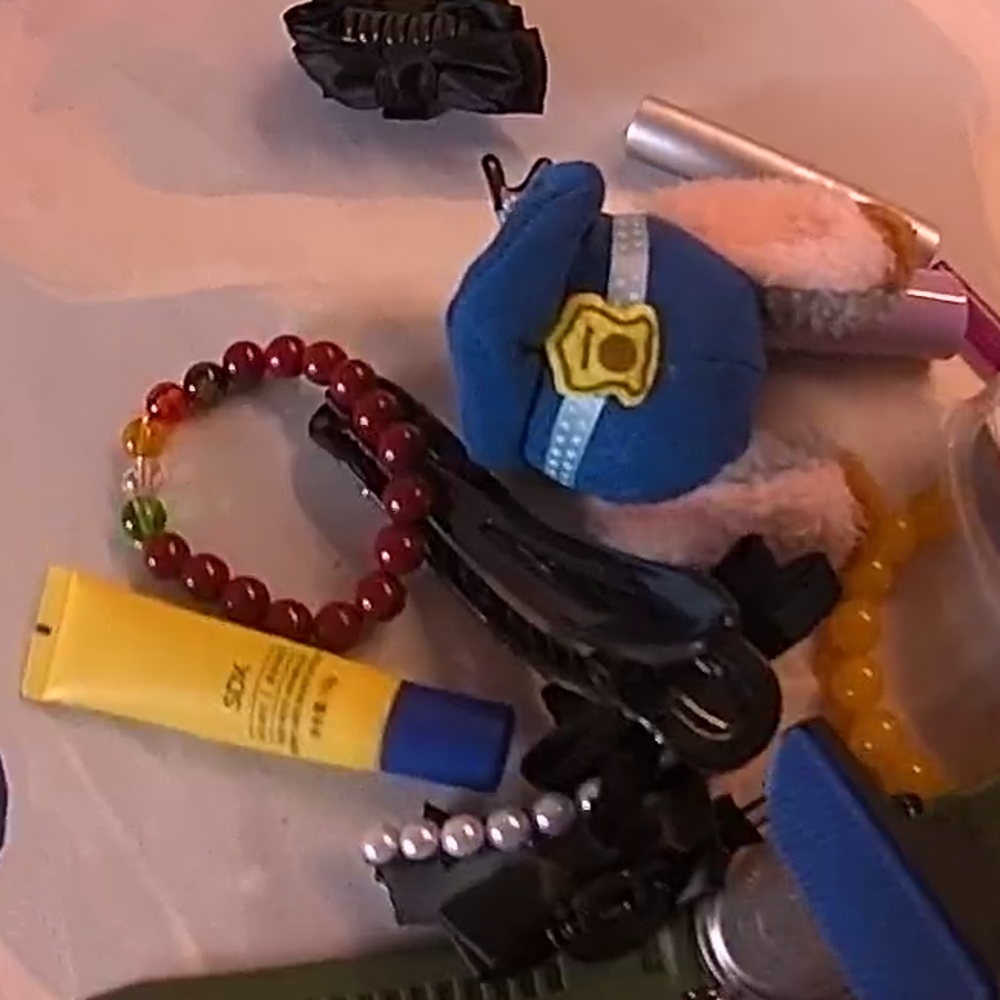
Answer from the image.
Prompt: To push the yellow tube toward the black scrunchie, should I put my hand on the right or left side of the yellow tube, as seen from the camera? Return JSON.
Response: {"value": "left"}

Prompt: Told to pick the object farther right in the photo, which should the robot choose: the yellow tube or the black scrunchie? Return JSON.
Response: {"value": "the black scrunchie"}

